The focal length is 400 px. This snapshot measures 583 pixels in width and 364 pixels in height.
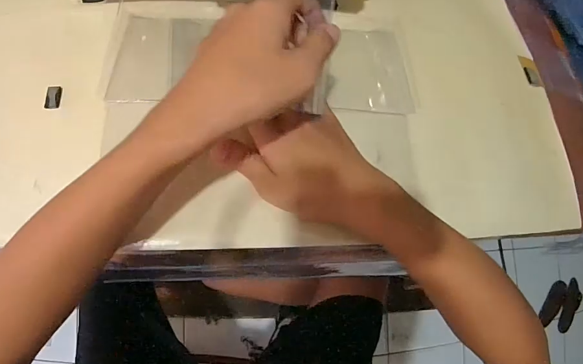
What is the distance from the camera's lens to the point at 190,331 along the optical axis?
3.458 feet

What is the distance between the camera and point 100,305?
0.546 m

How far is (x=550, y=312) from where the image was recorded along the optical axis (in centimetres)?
140.6

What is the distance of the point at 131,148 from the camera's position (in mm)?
216

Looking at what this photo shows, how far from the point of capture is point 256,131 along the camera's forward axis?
320mm

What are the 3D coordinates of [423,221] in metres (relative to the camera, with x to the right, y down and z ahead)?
(0.108, 0.031, 0.314)

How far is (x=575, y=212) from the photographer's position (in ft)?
1.415

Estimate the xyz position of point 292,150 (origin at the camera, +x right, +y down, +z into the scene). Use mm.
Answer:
(1, -24, 310)

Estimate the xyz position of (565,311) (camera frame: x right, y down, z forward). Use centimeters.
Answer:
(128.2, 54.0, 144.4)

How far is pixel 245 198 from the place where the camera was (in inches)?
13.08

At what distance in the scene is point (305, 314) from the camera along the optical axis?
62.7cm

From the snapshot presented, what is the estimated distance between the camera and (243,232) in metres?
0.318
